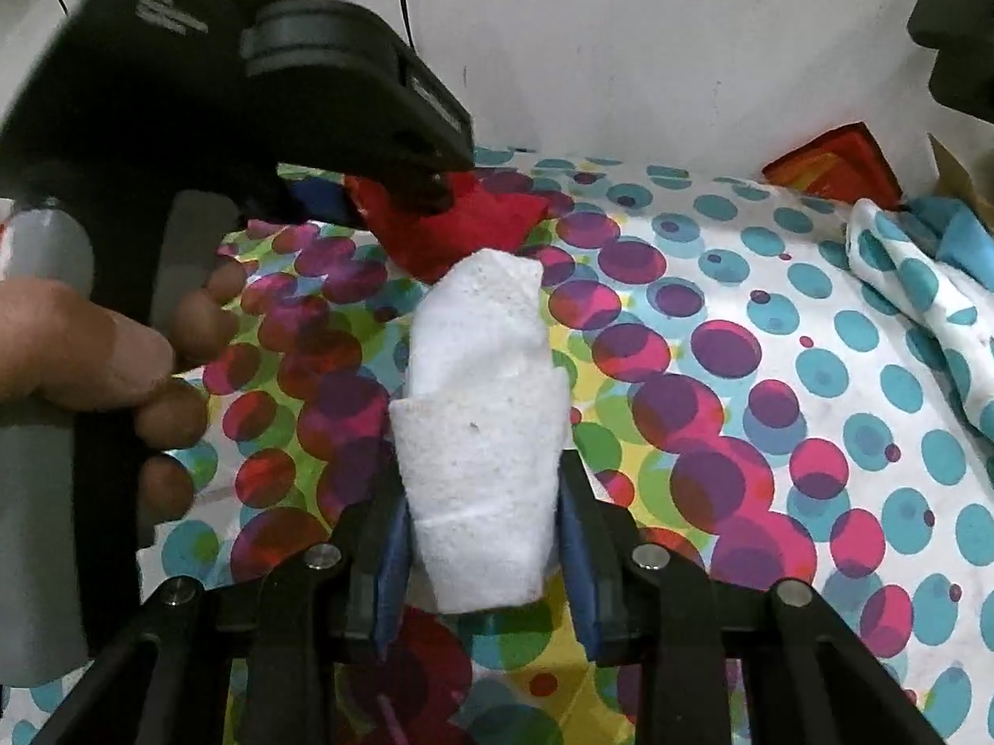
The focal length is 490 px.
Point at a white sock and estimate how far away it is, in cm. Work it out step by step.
Position in the image: (480, 437)
Edges: (394, 446), (569, 416)
Size in pixels = sqrt((569 - 394)^2 + (446 - 416)^2) = 178 px
Physical size: about 3.8 cm
Distance = focal length * physical size / size in pixels = 490 * 3.8 / 178 = 10.5 cm
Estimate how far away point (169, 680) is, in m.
0.044
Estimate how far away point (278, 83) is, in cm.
8.0
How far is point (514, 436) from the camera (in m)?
0.098
